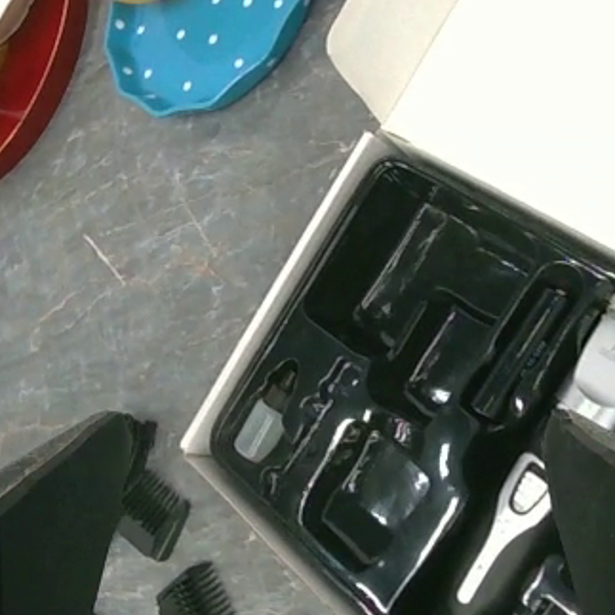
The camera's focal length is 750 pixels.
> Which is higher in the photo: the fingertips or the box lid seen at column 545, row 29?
The box lid seen at column 545, row 29 is higher in the photo.
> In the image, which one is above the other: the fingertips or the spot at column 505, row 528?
In the image, the fingertips are above the spot at column 505, row 528.
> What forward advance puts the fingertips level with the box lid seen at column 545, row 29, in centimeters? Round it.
Something like 25 centimeters.
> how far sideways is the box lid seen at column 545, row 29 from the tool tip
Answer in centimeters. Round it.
My estimate is 10 centimeters right.
